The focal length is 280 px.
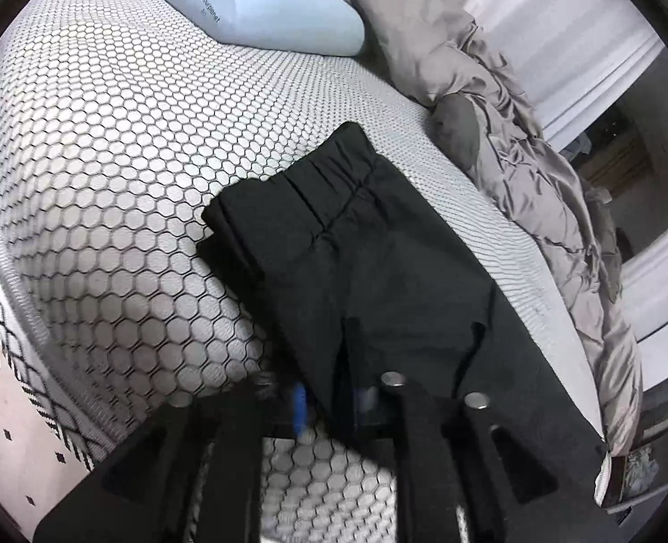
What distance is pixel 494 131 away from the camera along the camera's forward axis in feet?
1.676

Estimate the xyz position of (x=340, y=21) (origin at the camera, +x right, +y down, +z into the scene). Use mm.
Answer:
(16, -469, 363)

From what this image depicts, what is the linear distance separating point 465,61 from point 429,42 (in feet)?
0.404

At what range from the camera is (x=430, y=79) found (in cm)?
47.1

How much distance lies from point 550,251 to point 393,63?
0.596 metres

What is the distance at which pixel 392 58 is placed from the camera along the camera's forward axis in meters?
0.450

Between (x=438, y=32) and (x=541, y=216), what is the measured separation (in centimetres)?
53.4

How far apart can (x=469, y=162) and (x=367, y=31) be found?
0.366m

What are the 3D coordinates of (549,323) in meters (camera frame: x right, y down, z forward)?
(0.413, 0.105, 0.404)

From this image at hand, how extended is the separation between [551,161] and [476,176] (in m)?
0.423

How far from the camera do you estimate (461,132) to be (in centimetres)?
44.0

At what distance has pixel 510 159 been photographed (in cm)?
53.7

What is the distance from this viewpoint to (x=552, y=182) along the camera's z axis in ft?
1.923

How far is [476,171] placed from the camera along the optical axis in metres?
0.461

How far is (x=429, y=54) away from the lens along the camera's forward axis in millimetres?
460

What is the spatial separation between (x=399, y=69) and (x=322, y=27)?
0.202 meters

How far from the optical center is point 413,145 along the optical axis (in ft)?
1.231

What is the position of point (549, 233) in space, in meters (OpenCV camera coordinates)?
(0.545, -0.089, 0.539)
